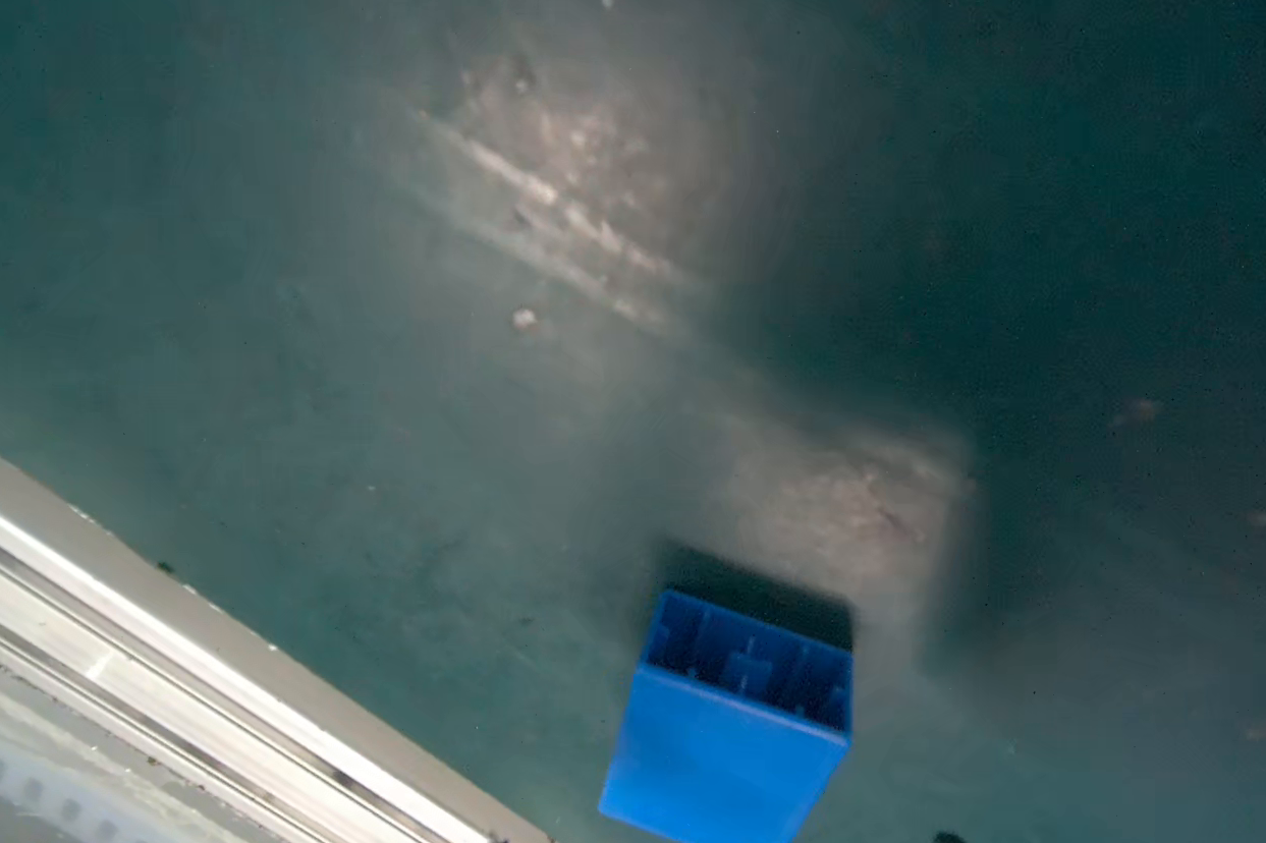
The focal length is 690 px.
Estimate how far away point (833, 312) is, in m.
0.08
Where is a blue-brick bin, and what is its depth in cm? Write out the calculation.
Pixel: (735, 728)
Edge pixels: (629, 699), (833, 770)
Span in the image = sqrt((833 - 629)^2 + (770 - 699)^2) = 216 px
Actual span: about 3.1 cm
Distance from the camera = focal length * actual span / span in the image = 690 * 3.1 / 216 = 9.9 cm
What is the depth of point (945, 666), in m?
0.11
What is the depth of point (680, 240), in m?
0.08
